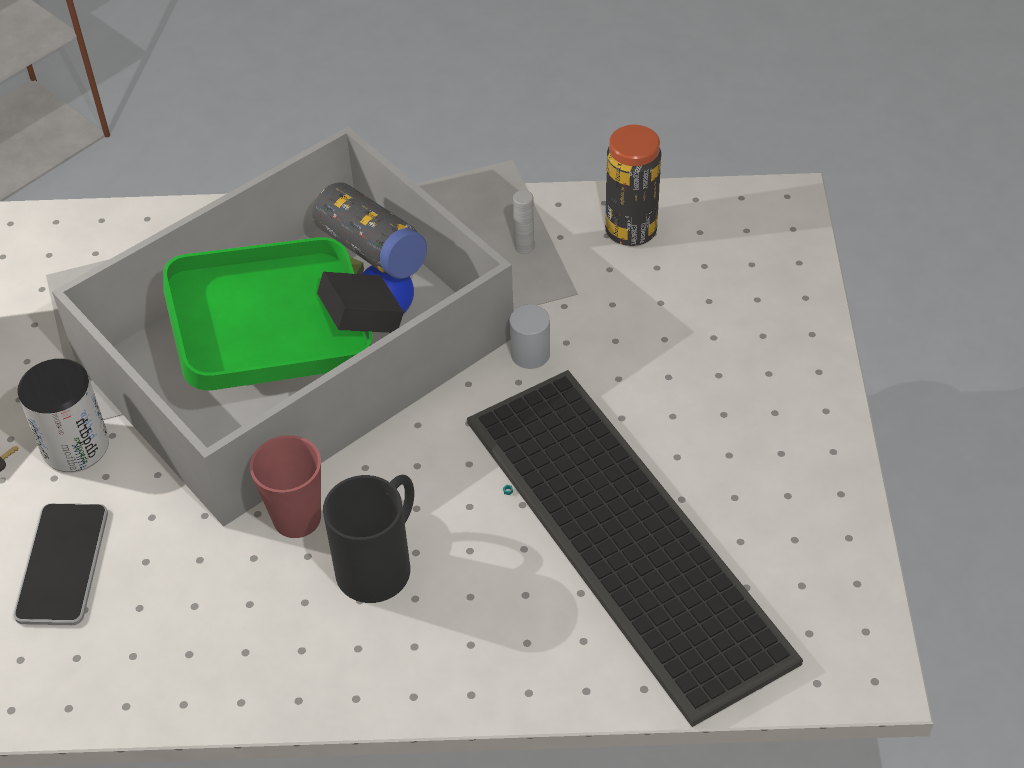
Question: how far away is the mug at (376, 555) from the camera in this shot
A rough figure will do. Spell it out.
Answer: one hundred sixty-six centimetres

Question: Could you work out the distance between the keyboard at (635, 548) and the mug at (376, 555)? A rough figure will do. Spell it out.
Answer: twenty-seven centimetres

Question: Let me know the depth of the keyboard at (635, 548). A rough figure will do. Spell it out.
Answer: one hundred seventy-three centimetres

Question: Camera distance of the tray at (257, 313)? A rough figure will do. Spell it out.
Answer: one hundred eighty-five centimetres

